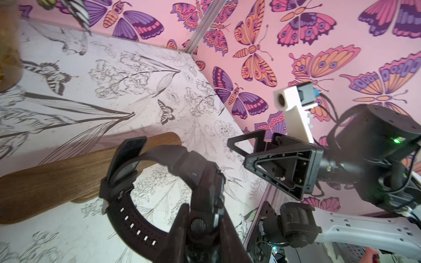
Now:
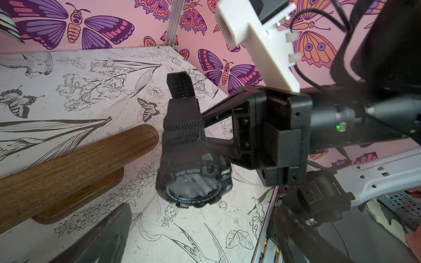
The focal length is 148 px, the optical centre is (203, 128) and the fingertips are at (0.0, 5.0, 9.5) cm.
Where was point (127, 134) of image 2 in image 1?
[159, 138]
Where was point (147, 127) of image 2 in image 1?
[175, 135]
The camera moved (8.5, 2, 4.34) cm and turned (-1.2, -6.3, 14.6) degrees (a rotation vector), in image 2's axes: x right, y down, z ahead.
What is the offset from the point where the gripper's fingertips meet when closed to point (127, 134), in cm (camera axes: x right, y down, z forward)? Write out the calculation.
Match in image 1: (159, 138)
Lens distortion: small
With the camera's turn undone = (159, 138) rotated by (1.2, 6.3, -14.6) degrees = (180, 143)
Disparity in x = 180 - 127 = 53 px
Pixels from centre = 180 - 203 = -23 px
Depth = (focal length · move right - pixels from centre · move ahead) / disparity = (148 · 8.5 - (-23) · 4.34) / 53 = (1258 - (-99.82)) / 53 = 1357.82 / 53 = 25.6 cm
Right of the camera ≈ -13.2 cm
Down from the camera ≈ 0.8 cm
From the fingertips = (right, down, depth) - fingertips = (-13.2, 0.8, 25.6) - (0.0, 5.0, 9.5) = (-13.2, -4.2, 16.1) cm
Is that point where the fingertips would close? no
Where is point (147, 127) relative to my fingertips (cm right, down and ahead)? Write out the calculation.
Match in image 1: (175, 135)
Lens distortion: small
With the camera's turn undone = (175, 135) rotated by (1.2, 6.3, -14.6) degrees = (194, 137)
Disparity in x = 194 - 147 = 47 px
Pixels from centre = 194 - 203 = -9 px
Depth = (focal length · move right - pixels from centre · move ahead) / disparity = (148 · 8.5 - (-9) · 4.34) / 47 = (1258 - (-39.06)) / 47 = 1297.06 / 47 = 27.6 cm
Right of the camera = (x - centre x) · depth / focal length = (147 - 203) · 27.6 / 148 = -10.4 cm
Down from the camera = (y - centre y) · depth / focal length = (127 - 128) · 27.6 / 148 = -0.2 cm
From the fingertips = (right, down, depth) - fingertips = (-10.4, -0.2, 27.6) - (0.0, 5.0, 9.5) = (-10.4, -5.2, 18.1) cm
Is that point where the fingertips would close? no
